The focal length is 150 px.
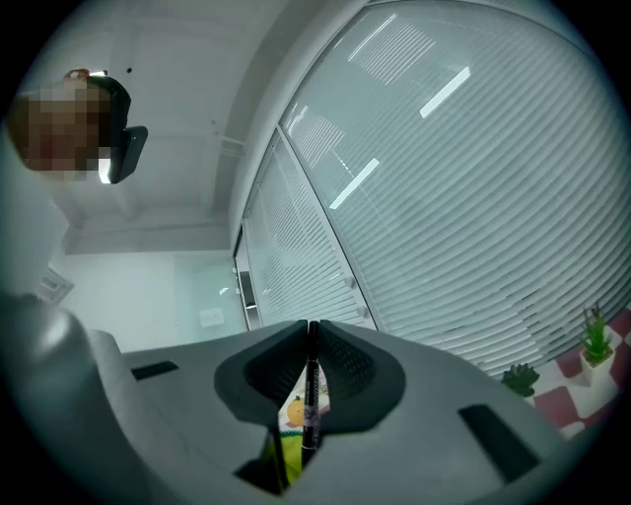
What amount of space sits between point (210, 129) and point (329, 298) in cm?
226.0

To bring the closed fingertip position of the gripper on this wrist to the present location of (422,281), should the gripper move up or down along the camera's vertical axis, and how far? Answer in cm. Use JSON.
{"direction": "down", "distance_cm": 2.6}

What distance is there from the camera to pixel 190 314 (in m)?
1.425

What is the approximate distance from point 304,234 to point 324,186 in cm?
22.9

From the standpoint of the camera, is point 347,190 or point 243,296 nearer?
point 347,190

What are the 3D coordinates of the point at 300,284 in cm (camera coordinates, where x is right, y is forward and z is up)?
(-7.9, 71.3, -17.1)

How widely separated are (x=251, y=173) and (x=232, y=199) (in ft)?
3.513

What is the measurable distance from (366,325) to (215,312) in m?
1.962

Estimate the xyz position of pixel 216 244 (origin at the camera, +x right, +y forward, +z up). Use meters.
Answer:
(-1.591, 2.114, 0.085)

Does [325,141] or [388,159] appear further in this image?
[325,141]

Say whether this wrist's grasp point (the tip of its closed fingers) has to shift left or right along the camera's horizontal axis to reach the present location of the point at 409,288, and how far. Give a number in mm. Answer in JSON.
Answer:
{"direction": "right", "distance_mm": 247}

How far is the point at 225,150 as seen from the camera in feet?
5.170

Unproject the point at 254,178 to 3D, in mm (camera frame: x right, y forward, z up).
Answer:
(-550, 1202, 638)

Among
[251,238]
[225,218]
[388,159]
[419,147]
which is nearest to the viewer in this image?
[419,147]

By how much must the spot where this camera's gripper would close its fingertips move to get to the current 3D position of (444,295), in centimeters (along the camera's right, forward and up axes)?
(30.3, 16.9, -5.4)

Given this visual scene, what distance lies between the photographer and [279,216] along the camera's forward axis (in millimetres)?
879

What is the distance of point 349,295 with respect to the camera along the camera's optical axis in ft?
1.580

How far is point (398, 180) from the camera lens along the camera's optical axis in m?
0.351

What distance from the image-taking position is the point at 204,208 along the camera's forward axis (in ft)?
7.351

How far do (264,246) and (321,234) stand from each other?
641mm

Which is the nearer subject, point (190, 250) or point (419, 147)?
point (419, 147)

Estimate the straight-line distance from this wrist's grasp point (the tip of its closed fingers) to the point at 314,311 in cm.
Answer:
57.0

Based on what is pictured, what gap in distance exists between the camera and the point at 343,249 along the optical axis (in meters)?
0.494

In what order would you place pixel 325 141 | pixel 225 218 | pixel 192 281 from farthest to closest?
pixel 225 218 > pixel 192 281 > pixel 325 141

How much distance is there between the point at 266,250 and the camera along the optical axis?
104.1 centimetres

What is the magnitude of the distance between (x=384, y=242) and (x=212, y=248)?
8.024ft

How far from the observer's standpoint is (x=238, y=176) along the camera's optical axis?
5.890 ft
